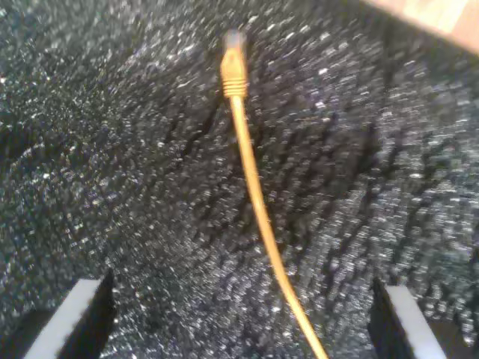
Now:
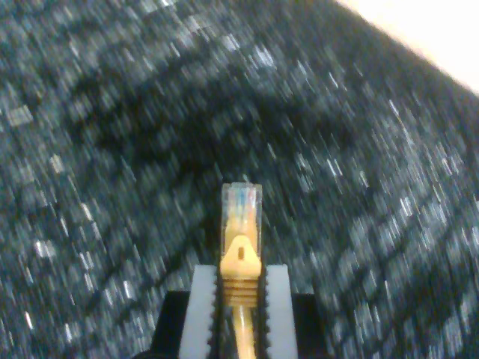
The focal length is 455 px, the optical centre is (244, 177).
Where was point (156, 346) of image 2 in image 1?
on the gripper
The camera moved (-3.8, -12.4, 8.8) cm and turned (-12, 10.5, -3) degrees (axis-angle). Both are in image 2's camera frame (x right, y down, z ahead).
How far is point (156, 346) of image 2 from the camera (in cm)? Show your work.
Match in image 1: it moves with the camera, so can't triangulate
Depth ≈ 10.4 cm
